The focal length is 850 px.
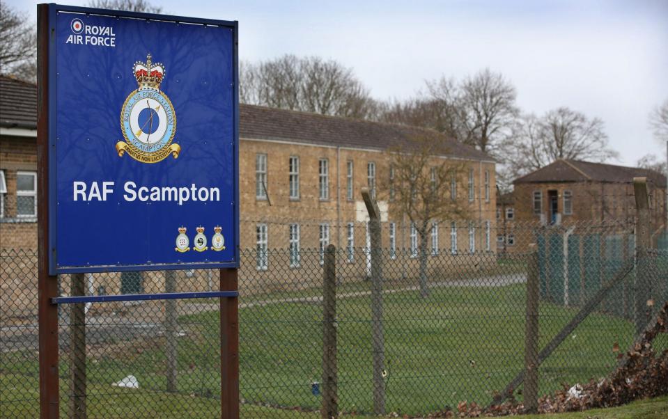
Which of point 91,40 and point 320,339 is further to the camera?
point 320,339

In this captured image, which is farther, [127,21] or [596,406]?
[596,406]

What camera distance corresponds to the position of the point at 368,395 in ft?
35.7

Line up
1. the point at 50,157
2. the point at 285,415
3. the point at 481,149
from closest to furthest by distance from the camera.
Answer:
1. the point at 50,157
2. the point at 285,415
3. the point at 481,149

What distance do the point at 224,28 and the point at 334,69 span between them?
61.2 meters

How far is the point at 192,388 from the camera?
1070 centimetres

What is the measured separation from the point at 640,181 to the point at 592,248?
408 inches

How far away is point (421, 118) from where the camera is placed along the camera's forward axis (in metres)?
73.4

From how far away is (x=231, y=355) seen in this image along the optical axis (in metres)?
6.82

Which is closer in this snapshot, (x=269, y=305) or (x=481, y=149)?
(x=269, y=305)

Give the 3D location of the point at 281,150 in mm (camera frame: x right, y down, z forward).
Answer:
(-2051, -2281, 32938)

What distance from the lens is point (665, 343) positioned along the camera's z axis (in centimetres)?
1027

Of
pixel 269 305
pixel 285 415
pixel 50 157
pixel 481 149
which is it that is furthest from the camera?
pixel 481 149

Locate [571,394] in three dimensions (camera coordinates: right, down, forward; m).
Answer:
(2.61, 2.03, 9.34)

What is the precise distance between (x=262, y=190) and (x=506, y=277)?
21476 mm

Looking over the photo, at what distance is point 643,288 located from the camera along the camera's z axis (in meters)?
9.62

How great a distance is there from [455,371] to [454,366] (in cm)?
20

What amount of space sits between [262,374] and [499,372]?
11.0 ft

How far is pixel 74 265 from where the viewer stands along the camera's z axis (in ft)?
20.2

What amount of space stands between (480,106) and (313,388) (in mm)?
67804

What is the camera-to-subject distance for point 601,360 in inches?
523

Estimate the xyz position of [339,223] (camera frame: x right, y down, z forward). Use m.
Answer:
(0.23, 0.59, 34.91)

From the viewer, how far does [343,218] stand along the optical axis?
3588 cm
